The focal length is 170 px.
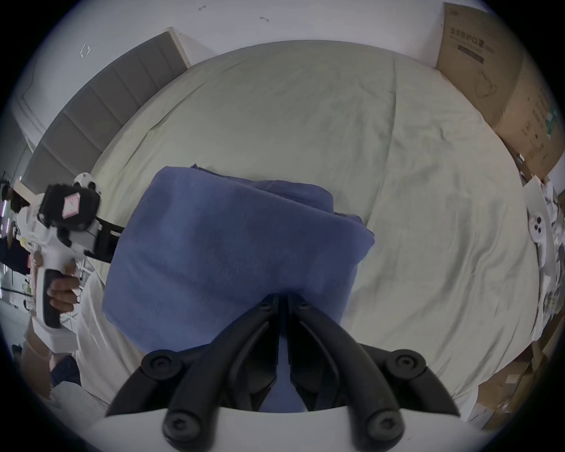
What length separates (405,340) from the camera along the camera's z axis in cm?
9.3

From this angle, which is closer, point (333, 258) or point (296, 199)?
point (333, 258)

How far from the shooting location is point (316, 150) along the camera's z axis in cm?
17.2

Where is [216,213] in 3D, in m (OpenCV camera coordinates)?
(-0.055, -0.010, 0.132)

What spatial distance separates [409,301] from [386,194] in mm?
100

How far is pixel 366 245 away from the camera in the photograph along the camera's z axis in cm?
11.7

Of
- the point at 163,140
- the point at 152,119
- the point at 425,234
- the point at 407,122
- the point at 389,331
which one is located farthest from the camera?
the point at 152,119

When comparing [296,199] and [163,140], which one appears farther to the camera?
[163,140]

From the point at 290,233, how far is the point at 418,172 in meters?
0.164

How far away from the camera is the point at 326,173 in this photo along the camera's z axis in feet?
0.522

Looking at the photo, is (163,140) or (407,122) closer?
(407,122)

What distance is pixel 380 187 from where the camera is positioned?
0.144 meters

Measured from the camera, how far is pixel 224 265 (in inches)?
4.78

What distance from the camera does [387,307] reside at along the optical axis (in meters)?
0.108

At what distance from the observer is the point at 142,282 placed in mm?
121

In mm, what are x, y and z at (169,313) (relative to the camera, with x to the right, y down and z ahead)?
(-101, 79, 116)

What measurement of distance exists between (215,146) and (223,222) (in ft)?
0.448

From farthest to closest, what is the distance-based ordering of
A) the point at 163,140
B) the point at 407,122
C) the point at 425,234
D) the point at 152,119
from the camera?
the point at 152,119 > the point at 163,140 > the point at 407,122 > the point at 425,234

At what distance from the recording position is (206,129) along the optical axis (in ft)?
0.743

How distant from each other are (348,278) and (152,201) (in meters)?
0.190

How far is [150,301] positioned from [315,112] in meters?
0.299

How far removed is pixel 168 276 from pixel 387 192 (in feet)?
0.713

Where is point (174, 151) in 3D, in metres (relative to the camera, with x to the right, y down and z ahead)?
(-0.177, -0.122, 0.222)
